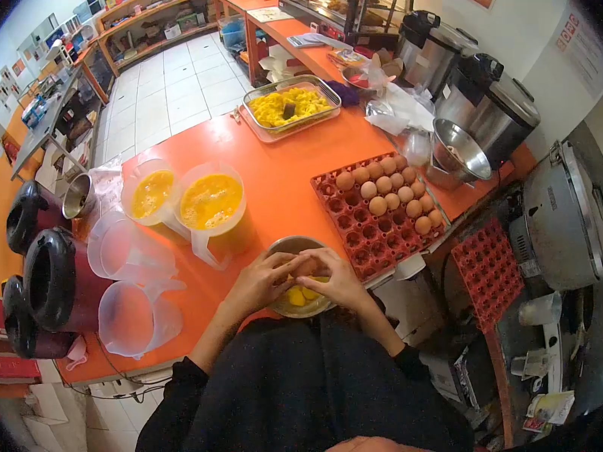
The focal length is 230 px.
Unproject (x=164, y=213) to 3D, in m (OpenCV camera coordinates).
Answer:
(-0.240, -0.022, 0.356)

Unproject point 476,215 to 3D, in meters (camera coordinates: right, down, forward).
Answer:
(0.620, -0.035, 0.647)

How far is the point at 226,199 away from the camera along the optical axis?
1.309 ft

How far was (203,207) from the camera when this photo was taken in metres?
0.39

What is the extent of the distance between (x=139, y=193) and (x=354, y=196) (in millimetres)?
501

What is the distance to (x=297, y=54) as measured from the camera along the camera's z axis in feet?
3.19

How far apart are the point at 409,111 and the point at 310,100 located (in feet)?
1.17

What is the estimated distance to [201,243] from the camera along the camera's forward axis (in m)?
0.35

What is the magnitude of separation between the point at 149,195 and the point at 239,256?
9.84 inches

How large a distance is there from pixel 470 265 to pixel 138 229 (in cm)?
84.6

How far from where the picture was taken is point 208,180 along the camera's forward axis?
1.314 feet

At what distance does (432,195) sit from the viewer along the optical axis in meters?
0.64

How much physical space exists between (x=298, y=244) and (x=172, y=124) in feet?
6.65

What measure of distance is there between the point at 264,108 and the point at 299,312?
1.987 feet

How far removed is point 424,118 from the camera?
678 millimetres

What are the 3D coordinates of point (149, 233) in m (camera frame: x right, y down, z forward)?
(-0.314, 0.016, 0.406)

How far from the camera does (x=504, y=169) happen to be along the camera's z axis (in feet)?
2.43

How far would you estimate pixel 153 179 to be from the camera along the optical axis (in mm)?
404
